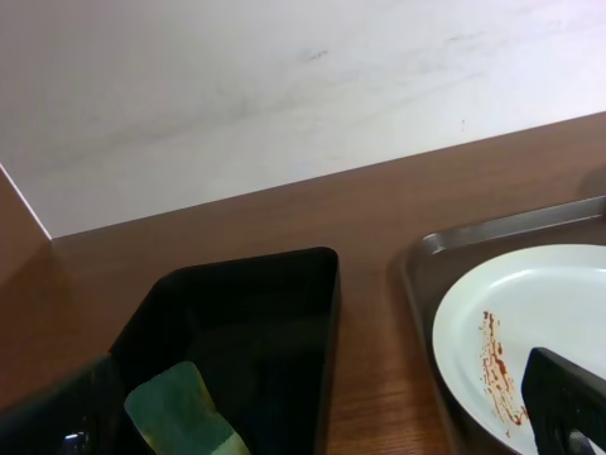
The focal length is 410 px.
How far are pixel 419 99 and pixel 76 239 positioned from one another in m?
0.59

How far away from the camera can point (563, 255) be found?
1.018 ft

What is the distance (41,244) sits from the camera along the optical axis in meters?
0.70

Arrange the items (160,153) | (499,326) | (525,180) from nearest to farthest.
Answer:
(499,326) → (525,180) → (160,153)

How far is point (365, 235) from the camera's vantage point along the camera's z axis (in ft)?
1.49

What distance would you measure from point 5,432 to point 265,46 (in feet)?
1.79

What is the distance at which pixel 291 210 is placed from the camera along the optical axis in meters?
0.56

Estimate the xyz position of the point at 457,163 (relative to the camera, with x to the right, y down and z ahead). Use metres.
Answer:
(0.207, -0.085, 0.538)

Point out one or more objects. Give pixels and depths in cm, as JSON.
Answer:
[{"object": "bluish plate", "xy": [602, 329], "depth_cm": 26.5}]

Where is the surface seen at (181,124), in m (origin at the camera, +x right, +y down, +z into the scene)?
(-0.175, -0.149, 0.603)

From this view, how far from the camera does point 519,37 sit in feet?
1.67

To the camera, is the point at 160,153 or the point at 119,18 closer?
the point at 119,18

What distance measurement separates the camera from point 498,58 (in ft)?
1.72

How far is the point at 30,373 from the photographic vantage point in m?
0.41

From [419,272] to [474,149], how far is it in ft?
0.89

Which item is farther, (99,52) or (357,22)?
(99,52)

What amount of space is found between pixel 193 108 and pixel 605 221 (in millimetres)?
516

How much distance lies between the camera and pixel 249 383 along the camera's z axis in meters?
0.32
